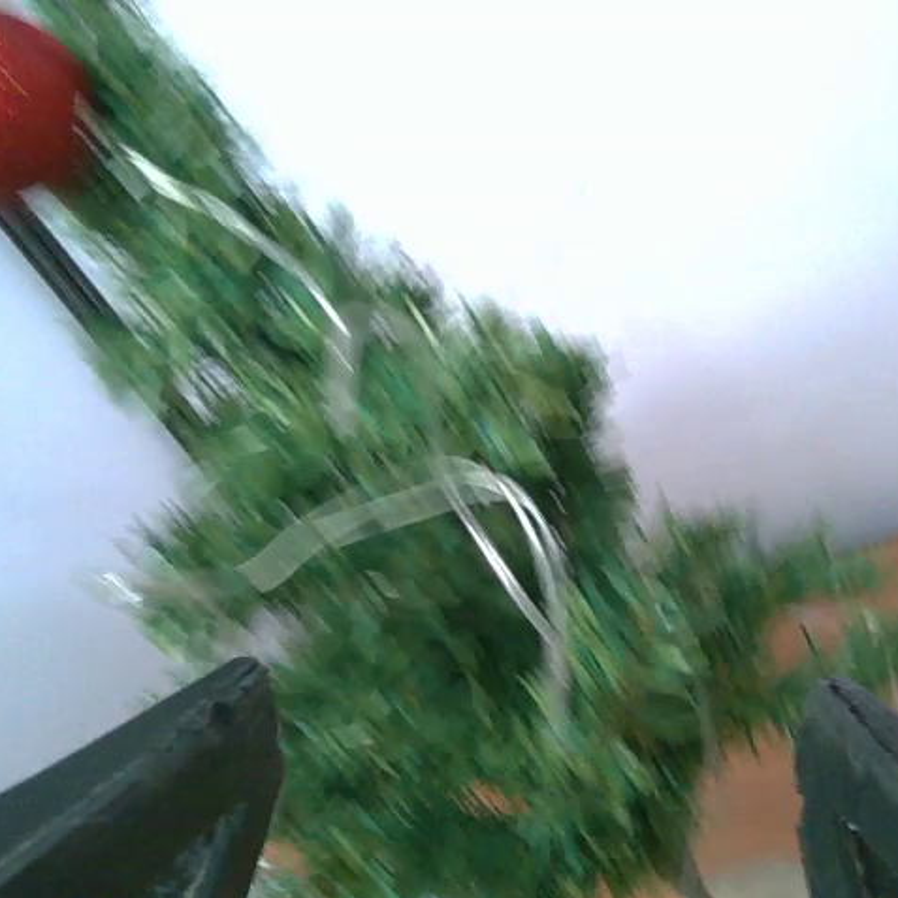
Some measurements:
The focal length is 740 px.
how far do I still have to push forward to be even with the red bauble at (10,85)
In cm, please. 11.6
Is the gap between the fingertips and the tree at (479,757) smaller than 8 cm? No.
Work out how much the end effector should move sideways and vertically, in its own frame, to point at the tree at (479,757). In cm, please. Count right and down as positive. -1.9, 11.3
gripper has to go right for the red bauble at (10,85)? No.
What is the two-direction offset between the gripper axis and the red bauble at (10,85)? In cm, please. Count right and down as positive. -12.3, -6.9
